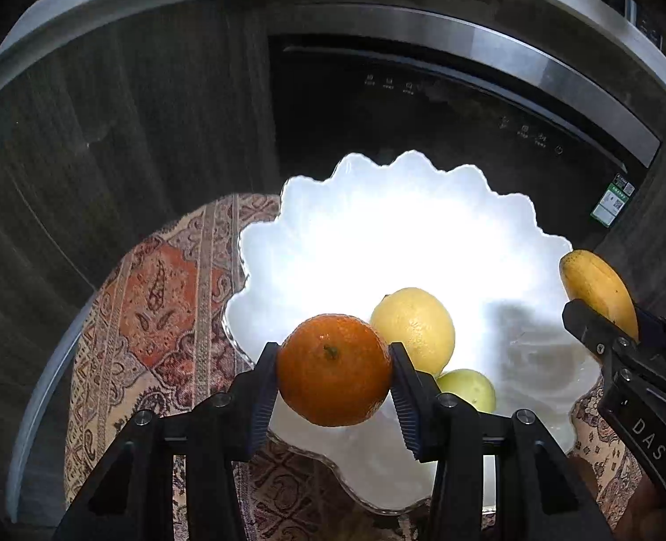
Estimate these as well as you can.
<question>If I'm looking through this camera, how far away is the point at (291, 206) in cm? Roughly is fine.</question>
<answer>21 cm</answer>
<question>Range to the point at (168, 298) in cm? Roughly is fine.</question>
<answer>22 cm</answer>
<question>So how far away from us is the point at (265, 106) in this picture in cm? Roughly is fine.</question>
<answer>41 cm</answer>
<question>Could you work out the distance between the point at (291, 206) and the point at (265, 106) in cm? Roughly is fine.</question>
<answer>33 cm</answer>
<question>The point at (152, 370) — depth in cm? Roughly is fine.</question>
<answer>18 cm</answer>
<question>How far from the point at (176, 185) is the point at (152, 370) in cm? Roughly is fine.</question>
<answer>30 cm</answer>
<question>please estimate depth for the point at (334, 450)
Give it in cm. Roughly is fine.</question>
<answer>12 cm</answer>
